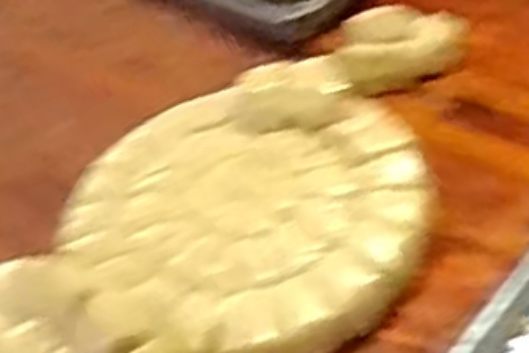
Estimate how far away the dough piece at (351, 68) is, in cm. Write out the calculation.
Edges: (237, 120), (463, 19)
Actual span ≈ 25.5 cm
Span in the image = √((463 − 237)² + (120 − 19)²) = 248 px
Focal length ≈ 990 px
Depth = focal length × actual span / span in the image = 990 × 25.5 / 248 = 101.8 cm
